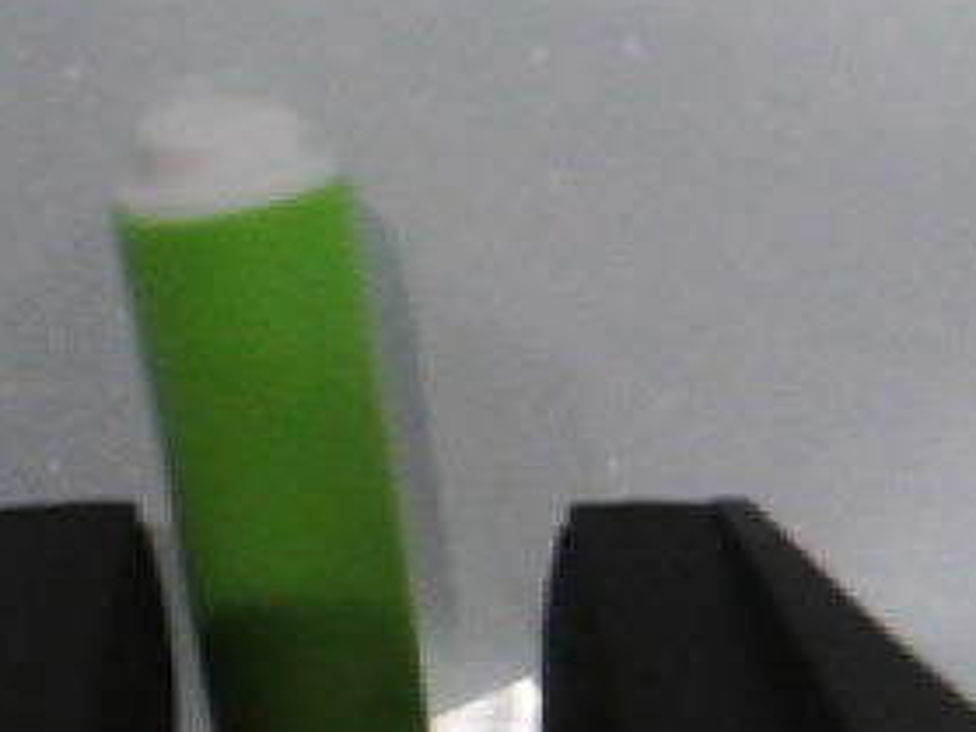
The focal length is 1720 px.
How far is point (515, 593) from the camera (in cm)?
12.5
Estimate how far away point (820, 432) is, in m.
0.124
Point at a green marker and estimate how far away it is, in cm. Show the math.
Position in the image: (236, 222)
Edge pixels: (191, 597), (402, 566)
Apparent size = sqrt((402 - 191)^2 + (597 - 566)^2) = 213 px
Physical size ≈ 1.5 cm
Distance from the camera = focal length * physical size / apparent size = 1720 * 1.5 / 213 = 12.1 cm
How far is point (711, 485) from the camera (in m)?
0.125
